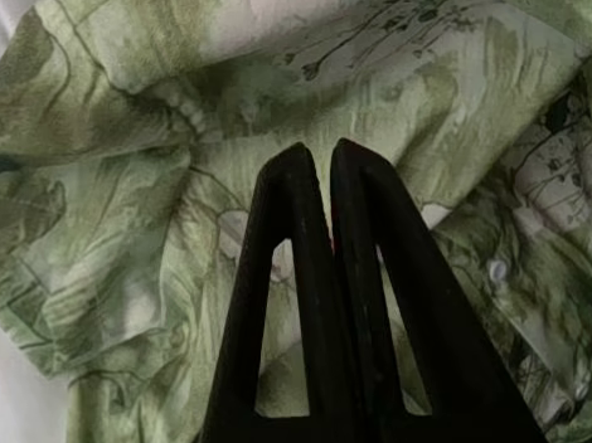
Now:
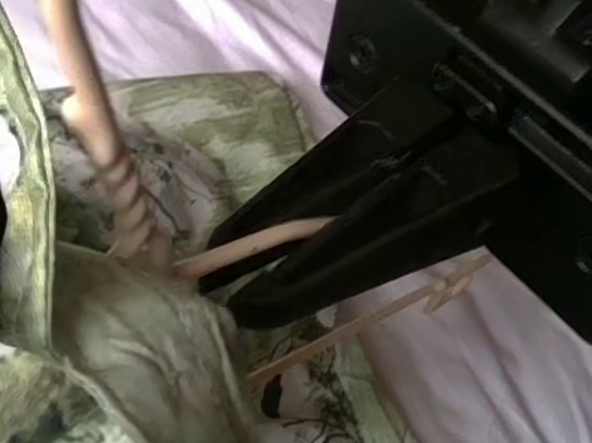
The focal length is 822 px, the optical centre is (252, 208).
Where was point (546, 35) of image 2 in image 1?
out of view
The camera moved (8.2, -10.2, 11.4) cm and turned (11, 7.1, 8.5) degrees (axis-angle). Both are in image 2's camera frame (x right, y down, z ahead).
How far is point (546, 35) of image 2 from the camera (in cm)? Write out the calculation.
Same point in image 1: out of view, so can't triangulate
Estimated depth ≈ 18.0 cm
